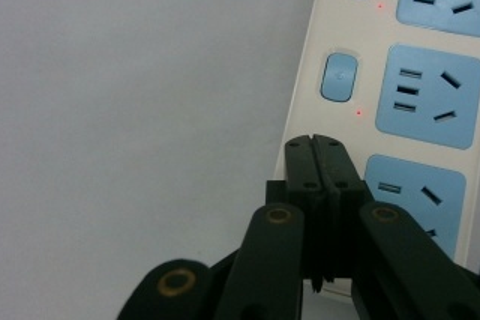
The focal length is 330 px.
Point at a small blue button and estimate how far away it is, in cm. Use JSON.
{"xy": [339, 78], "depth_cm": 12.1}
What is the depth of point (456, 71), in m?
0.118
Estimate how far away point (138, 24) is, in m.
0.162
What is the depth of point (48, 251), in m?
0.149
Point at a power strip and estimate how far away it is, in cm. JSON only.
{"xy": [396, 78], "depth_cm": 11.9}
